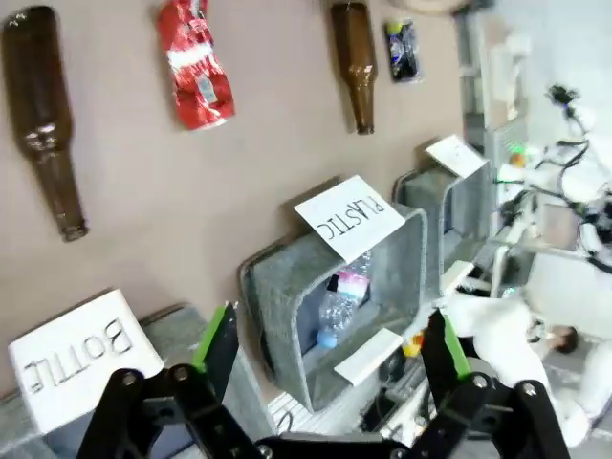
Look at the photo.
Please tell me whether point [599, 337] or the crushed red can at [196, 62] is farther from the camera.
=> point [599, 337]
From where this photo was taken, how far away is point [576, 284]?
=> 103.2 in
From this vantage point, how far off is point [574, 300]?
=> 104.8 in
